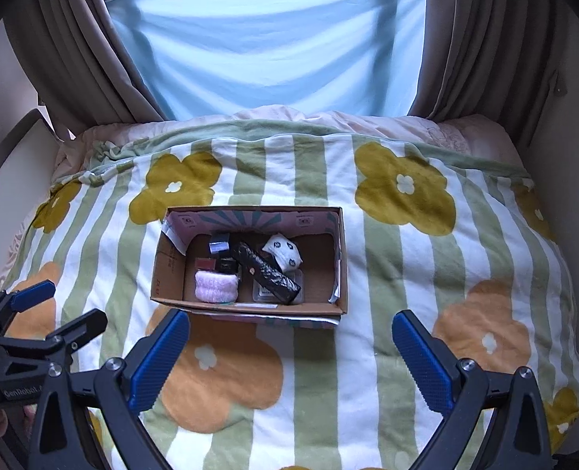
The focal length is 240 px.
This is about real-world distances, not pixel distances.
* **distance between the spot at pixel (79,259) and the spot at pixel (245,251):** 495 millimetres.
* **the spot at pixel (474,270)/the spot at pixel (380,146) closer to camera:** The spot at pixel (474,270).
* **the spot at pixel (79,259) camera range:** 470 millimetres.
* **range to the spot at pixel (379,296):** 400 millimetres.
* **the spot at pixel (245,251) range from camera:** 415 millimetres.
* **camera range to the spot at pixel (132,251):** 466 millimetres.
